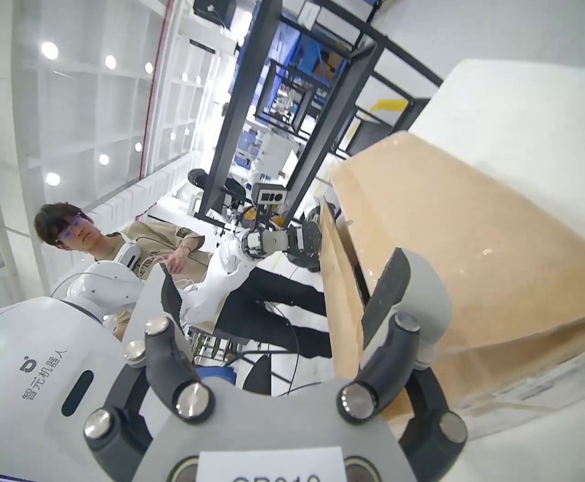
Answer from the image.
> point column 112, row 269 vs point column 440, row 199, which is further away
point column 112, row 269
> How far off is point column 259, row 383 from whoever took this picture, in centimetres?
109.6
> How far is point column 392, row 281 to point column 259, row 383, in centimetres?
125.1
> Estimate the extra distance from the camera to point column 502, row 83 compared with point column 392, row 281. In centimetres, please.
26.4
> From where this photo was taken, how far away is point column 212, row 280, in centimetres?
61.0
